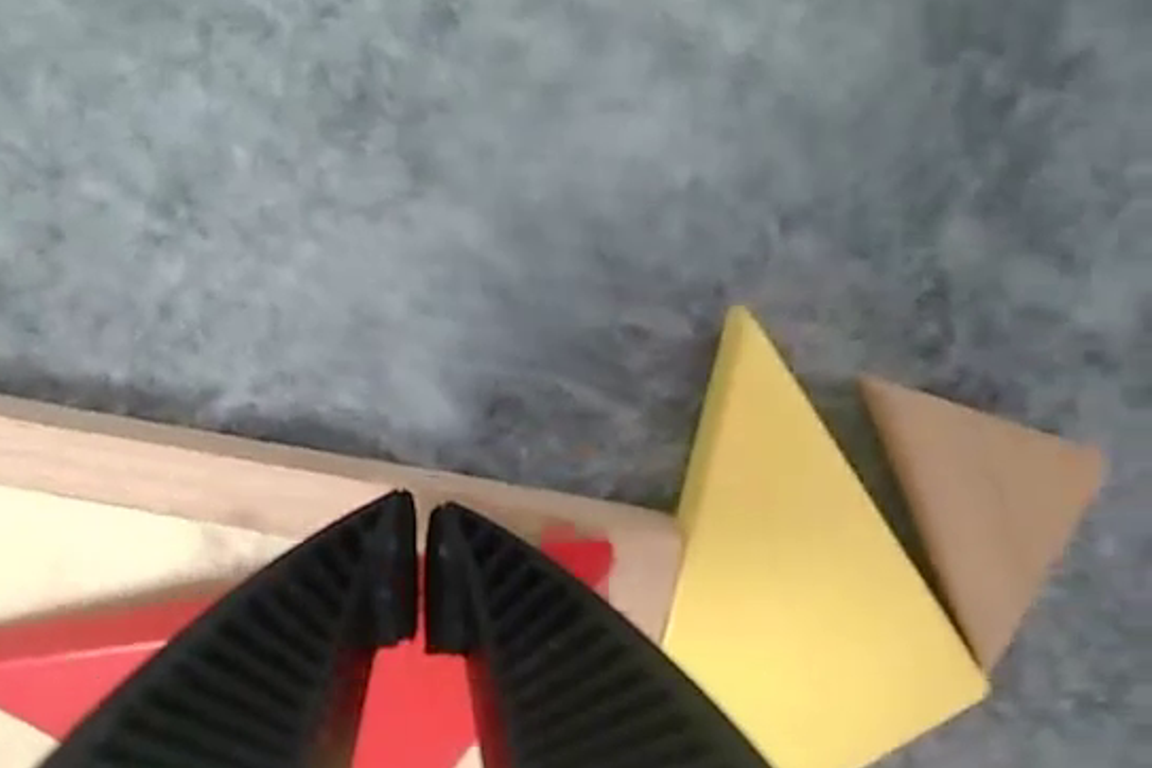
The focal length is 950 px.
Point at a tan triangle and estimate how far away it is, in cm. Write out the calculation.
Location: (983, 497)
Opposite edges: (920, 527), (1099, 455)
Size in the image = sqrt((1099 - 920)**2 + (527 - 455)**2) = 193 px
True size ~ 2.7 cm
Depth = focal length * true size / size in the image = 950 * 2.7 / 193 = 13.3 cm
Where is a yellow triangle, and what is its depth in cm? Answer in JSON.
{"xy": [803, 607], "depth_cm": 14.0}
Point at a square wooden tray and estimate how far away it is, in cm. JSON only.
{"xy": [115, 444], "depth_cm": 13.0}
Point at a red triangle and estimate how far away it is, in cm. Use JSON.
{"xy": [30, 662], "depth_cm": 13.8}
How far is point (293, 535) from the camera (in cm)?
13.4
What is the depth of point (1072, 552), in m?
0.145
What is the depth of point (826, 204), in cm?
13.3
